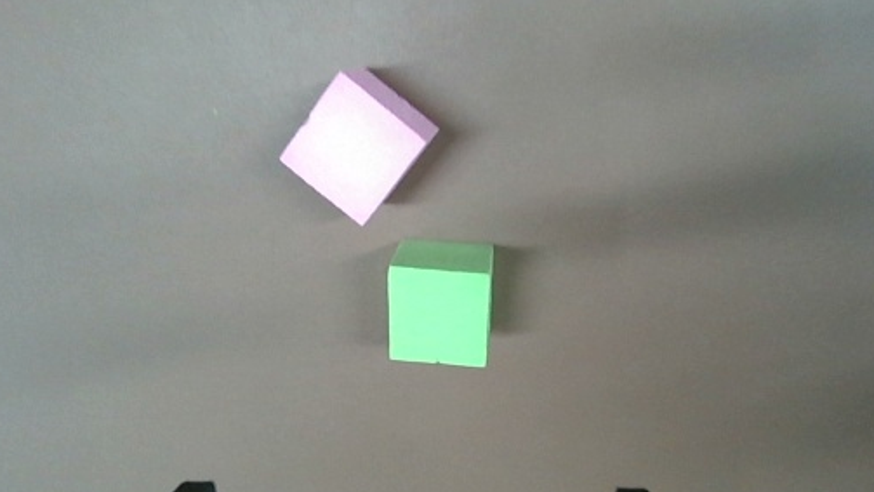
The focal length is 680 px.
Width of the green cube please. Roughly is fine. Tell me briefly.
Approximately 0.06 m.
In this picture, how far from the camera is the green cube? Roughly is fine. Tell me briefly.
Approximately 0.39 m.
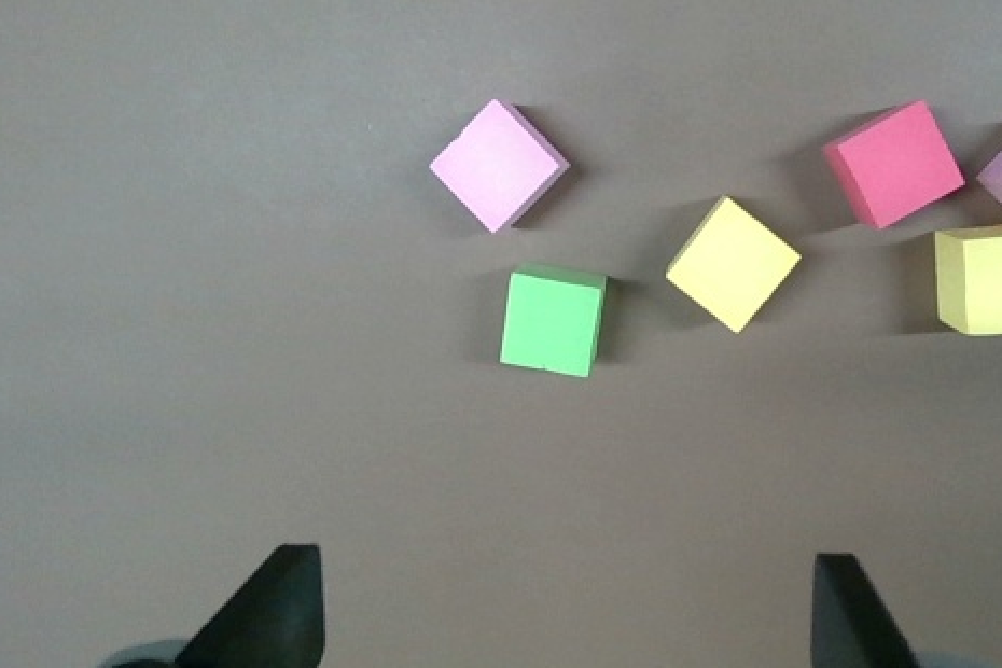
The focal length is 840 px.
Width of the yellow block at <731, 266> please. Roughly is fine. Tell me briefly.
Approximately 0.06 m.
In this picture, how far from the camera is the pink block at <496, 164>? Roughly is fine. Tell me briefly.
Approximately 0.53 m.
